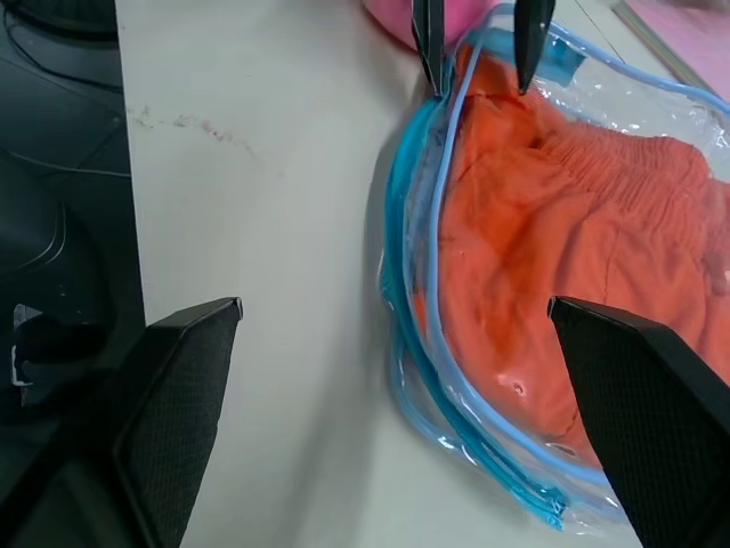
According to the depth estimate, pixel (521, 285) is 18.3 centimetres from the camera.
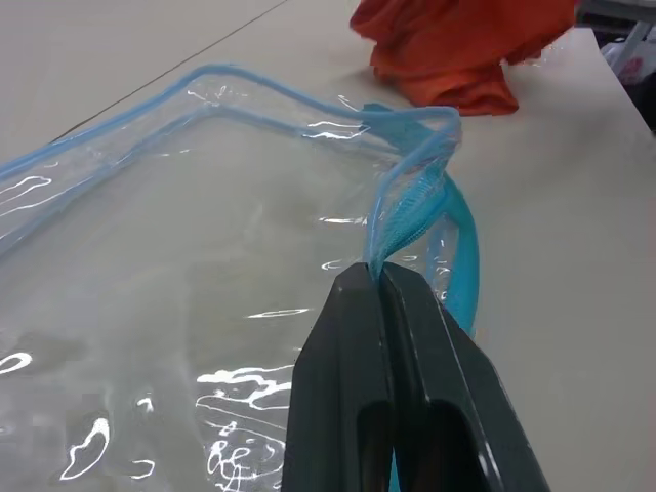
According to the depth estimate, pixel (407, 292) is 7.4 centimetres from the camera.
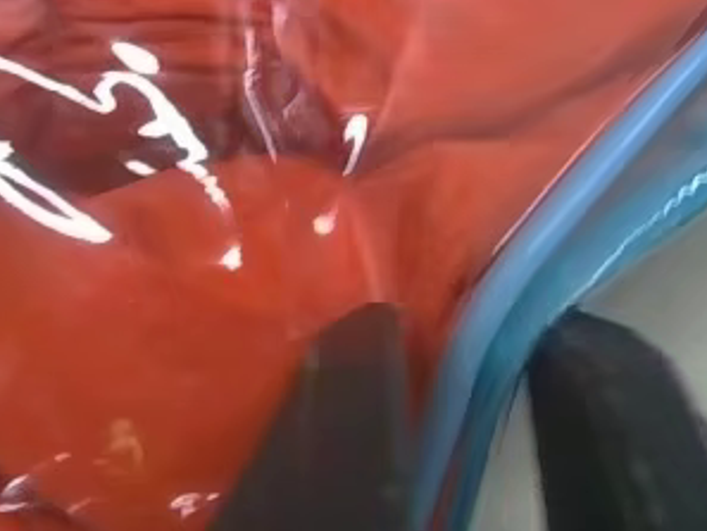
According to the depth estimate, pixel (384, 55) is 12.5 centimetres from the camera.
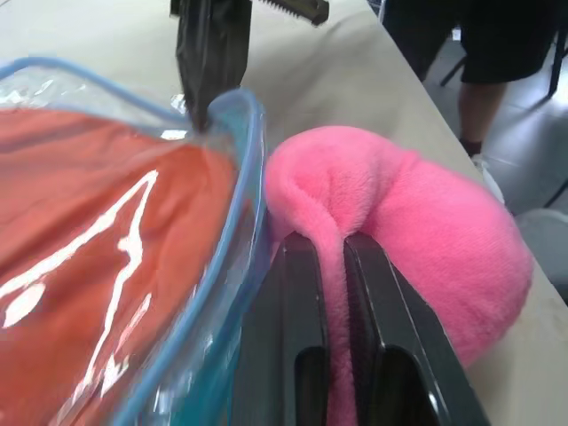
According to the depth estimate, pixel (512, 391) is 12.0 centimetres from the camera.
